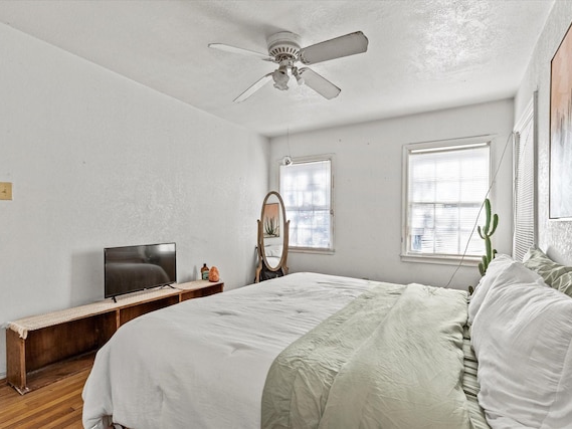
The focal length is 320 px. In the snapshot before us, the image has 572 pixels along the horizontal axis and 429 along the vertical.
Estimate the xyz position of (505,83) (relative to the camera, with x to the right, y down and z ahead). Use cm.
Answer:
(217, -129, 312)

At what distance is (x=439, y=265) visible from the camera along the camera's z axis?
3.84 metres

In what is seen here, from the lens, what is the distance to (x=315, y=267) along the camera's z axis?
15.5 feet

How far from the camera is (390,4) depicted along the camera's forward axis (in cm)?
200

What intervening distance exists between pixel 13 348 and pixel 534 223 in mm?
3858

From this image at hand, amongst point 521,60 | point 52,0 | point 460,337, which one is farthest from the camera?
point 521,60

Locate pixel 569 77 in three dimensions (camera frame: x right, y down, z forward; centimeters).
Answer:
(139, -67, 154)

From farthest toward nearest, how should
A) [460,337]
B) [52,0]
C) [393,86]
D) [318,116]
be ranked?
[318,116] > [393,86] > [52,0] > [460,337]

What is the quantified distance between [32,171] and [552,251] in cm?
367

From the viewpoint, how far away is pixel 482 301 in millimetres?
1548

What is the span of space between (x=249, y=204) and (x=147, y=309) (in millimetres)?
2086

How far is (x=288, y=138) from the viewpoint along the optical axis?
5.07 m

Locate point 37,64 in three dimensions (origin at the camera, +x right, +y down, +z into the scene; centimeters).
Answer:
(-196, -118, 251)

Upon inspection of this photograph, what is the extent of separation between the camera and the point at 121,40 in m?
2.46

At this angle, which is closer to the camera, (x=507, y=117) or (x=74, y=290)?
(x=74, y=290)

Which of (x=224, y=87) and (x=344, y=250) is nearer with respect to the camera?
(x=224, y=87)

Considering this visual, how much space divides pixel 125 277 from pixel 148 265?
0.26 meters

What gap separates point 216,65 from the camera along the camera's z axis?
9.19 feet

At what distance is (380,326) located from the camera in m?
1.57

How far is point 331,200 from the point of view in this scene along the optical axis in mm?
4634

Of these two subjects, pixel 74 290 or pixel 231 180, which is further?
pixel 231 180

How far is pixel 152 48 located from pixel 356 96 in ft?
6.80

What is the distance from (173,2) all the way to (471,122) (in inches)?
132
